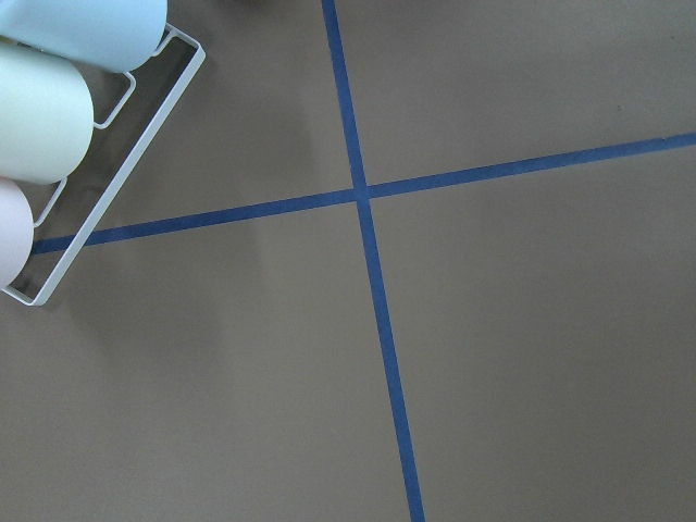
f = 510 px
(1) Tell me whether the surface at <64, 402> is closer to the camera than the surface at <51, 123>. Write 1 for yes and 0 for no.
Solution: 0
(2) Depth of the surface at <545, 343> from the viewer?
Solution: 38.2 cm
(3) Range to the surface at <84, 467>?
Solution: 37.4 cm
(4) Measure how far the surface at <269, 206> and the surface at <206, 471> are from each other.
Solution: 20.3 cm
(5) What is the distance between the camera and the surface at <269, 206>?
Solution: 38.7 cm
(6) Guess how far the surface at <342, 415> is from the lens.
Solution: 37.8 cm
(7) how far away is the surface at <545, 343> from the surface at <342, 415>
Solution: 16.3 cm
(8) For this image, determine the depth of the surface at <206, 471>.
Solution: 37.5 cm
